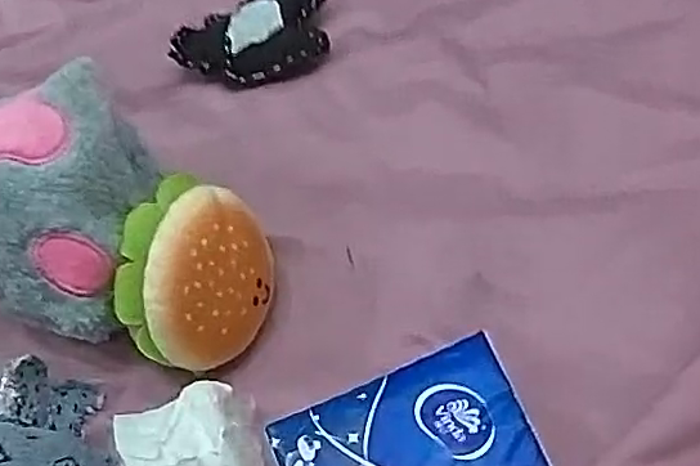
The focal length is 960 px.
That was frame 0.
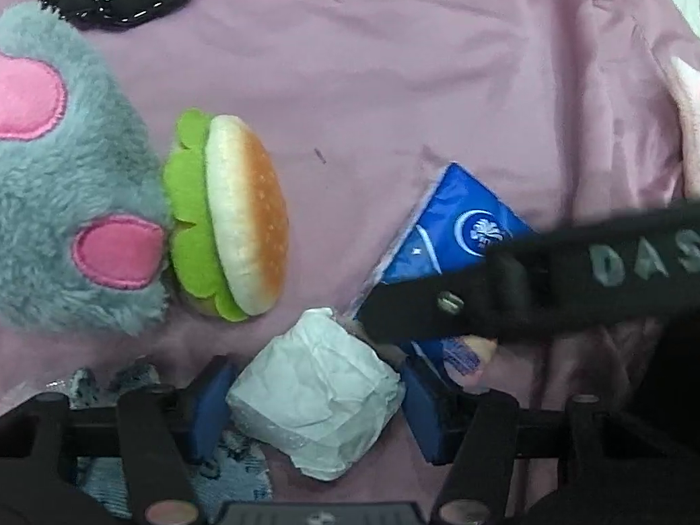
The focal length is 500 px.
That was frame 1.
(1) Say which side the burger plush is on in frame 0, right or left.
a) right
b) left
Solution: b
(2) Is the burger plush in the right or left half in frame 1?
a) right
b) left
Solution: b
